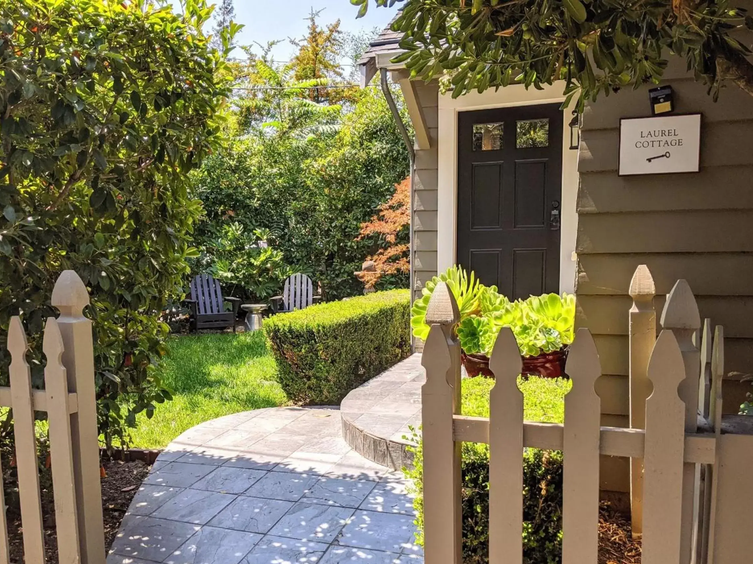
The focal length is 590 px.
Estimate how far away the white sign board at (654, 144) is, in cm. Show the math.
Endpoints: (619, 144), (700, 144)
True span ≈ 35.1 cm
Span in pixels = 700 - 619 = 81 px
Distance from the camera = focal length · true span / span in pixels = 590 · 35.1 / 81 = 255.7 cm
